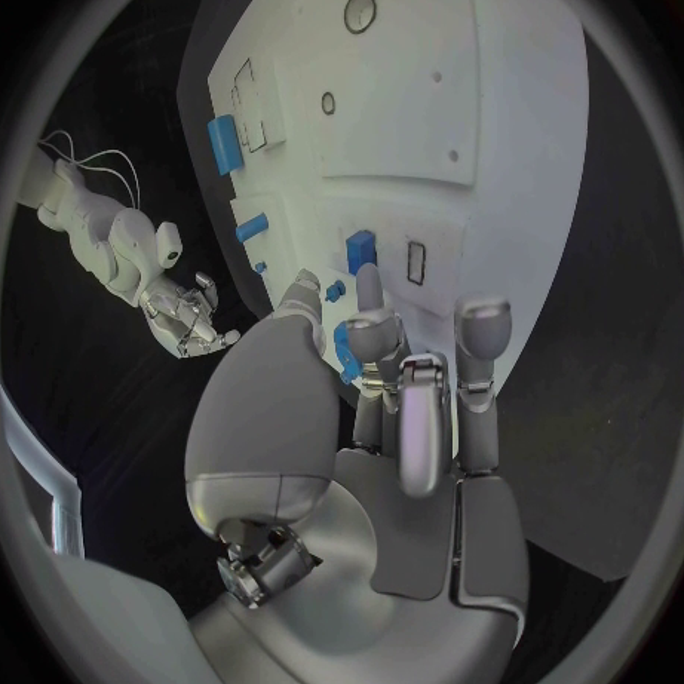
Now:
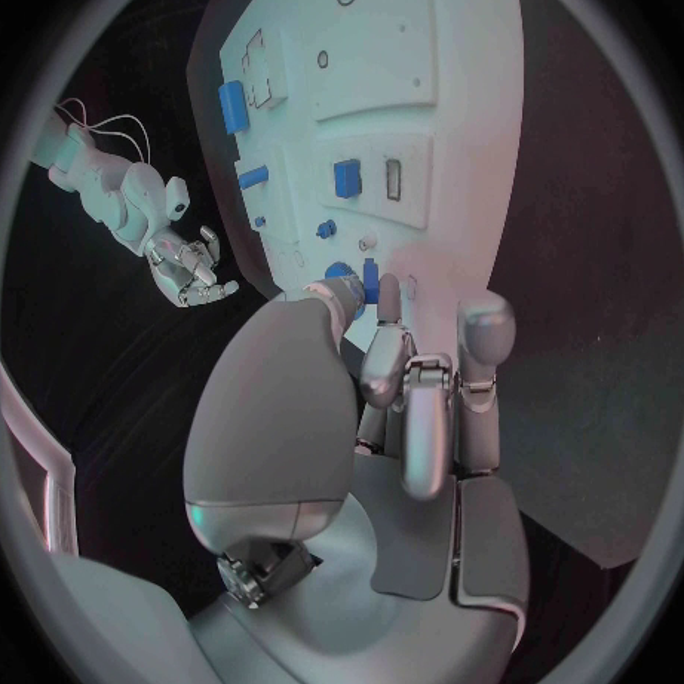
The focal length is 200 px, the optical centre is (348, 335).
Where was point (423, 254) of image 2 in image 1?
[443, 336]
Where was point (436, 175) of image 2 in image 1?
[465, 263]
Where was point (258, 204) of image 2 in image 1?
[260, 253]
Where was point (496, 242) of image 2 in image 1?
[522, 337]
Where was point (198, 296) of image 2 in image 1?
[198, 346]
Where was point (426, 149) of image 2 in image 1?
[457, 237]
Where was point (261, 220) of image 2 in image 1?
[262, 265]
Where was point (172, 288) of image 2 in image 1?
[171, 340]
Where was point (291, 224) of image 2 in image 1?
[295, 278]
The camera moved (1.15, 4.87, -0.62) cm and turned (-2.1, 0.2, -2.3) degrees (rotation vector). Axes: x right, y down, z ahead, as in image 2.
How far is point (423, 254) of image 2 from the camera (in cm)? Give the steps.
In image 1: (443, 336)
Lens distortion: too large to triangulate
Depth by eye ≈ 14.5 cm
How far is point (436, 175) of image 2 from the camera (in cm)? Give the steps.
In image 1: (465, 263)
Lens distortion: too large to triangulate
Depth by eye ≈ 10.7 cm
